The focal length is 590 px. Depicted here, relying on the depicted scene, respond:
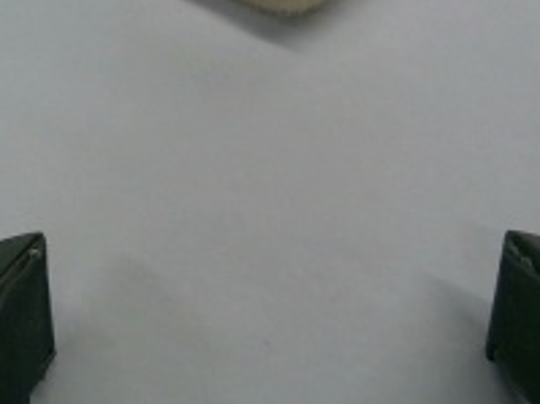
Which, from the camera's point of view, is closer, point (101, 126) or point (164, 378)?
point (164, 378)

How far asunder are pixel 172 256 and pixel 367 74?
2.54 inches

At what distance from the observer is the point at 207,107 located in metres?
0.13

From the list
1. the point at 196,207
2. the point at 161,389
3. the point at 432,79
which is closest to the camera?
the point at 161,389

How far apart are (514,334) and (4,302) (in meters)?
0.07

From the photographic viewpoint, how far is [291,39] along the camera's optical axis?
0.15m

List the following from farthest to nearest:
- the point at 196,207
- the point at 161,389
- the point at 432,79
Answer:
the point at 432,79 → the point at 196,207 → the point at 161,389

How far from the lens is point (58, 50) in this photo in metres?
0.14

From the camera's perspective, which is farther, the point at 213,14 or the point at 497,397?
the point at 213,14

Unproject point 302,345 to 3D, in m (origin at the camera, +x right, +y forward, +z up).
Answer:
(0.006, 0.106, -0.026)

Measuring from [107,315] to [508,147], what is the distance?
9.2 cm

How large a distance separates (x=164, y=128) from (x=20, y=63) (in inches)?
1.61

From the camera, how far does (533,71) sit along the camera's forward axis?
146mm

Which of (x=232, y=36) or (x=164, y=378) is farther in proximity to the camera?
(x=232, y=36)

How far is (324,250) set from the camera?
117 mm

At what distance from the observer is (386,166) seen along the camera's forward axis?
12.8 cm

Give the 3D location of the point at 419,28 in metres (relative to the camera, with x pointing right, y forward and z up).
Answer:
(0.036, 0.151, 0.043)

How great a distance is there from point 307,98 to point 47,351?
0.08 metres

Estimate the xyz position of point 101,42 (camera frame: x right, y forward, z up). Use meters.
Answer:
(-0.041, 0.143, 0.039)

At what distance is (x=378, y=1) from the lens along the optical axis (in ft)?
0.51

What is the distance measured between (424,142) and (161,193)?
5.8 cm

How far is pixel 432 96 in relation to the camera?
140 millimetres

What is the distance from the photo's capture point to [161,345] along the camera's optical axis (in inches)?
4.11
